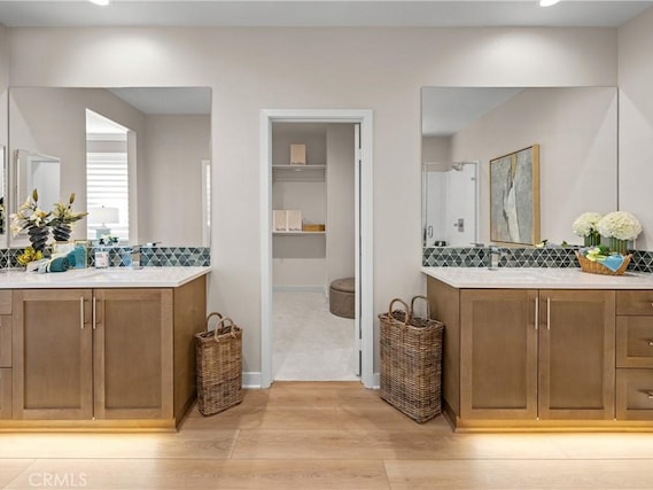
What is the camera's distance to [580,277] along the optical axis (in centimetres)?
258

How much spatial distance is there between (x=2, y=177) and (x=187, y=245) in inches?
50.5

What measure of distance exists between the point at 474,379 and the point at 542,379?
0.36 m

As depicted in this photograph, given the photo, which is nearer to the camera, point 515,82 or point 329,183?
point 515,82

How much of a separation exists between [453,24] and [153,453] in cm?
318

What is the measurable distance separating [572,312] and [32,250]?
330 centimetres

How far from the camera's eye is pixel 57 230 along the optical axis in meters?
2.84

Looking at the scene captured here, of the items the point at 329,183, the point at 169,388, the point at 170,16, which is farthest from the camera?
the point at 329,183

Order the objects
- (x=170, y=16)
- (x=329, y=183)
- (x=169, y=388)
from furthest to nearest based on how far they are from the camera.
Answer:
(x=329, y=183), (x=170, y=16), (x=169, y=388)

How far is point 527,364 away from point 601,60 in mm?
2175

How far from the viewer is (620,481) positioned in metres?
1.96

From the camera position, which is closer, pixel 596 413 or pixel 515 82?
pixel 596 413

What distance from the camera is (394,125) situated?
2.94 meters

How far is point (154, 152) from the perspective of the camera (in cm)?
294

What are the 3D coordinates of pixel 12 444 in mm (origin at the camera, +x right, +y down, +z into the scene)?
(-1657, 1052, 2161)

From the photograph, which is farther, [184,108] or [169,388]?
[184,108]

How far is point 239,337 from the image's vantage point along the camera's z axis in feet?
8.87

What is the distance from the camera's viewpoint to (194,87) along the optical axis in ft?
9.43

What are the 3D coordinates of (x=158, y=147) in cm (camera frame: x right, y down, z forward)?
(-119, -69, 294)

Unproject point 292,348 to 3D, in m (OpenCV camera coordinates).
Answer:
(-0.32, 0.94, 3.82)

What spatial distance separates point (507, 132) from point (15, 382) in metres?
3.43

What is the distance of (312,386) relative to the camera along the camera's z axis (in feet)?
9.83

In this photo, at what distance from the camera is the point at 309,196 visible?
6335 mm
